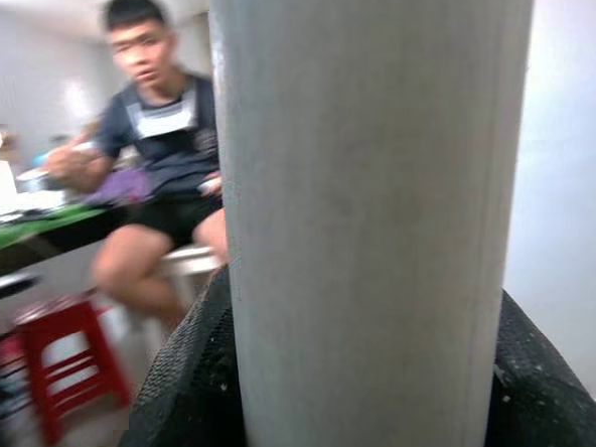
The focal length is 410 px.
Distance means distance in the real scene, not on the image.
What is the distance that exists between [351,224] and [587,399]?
4.4cm

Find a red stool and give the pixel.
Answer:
(58, 366)

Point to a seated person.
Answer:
(155,170)

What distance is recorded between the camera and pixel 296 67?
0.169ft

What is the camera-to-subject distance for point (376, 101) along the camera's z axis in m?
0.05

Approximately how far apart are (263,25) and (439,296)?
0.145 feet

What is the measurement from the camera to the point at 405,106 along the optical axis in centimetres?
5.1

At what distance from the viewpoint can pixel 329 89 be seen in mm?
51

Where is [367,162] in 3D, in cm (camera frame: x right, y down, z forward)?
(0.9, -0.8, 5.3)

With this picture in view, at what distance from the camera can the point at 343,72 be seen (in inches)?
1.99

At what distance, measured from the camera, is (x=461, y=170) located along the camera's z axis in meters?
0.06

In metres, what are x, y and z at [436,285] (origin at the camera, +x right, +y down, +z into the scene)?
(0.020, 0.009, 0.058)

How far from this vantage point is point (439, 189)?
0.180 feet

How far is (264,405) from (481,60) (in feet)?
0.18

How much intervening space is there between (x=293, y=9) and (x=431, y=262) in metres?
0.04

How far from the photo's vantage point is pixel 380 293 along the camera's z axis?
5.8cm
